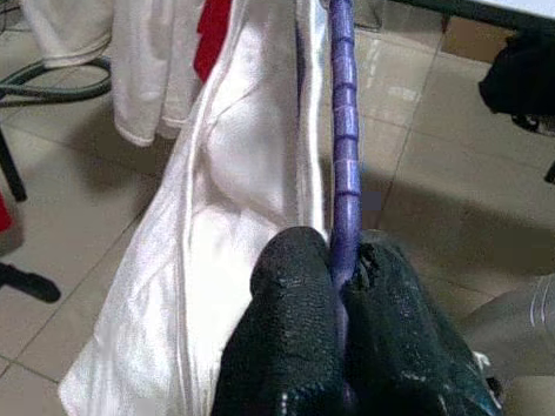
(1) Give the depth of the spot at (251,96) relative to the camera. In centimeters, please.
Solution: 17.4cm
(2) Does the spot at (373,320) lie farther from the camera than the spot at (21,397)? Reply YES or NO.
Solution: NO
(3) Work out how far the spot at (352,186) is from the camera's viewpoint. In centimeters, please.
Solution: 8.6cm
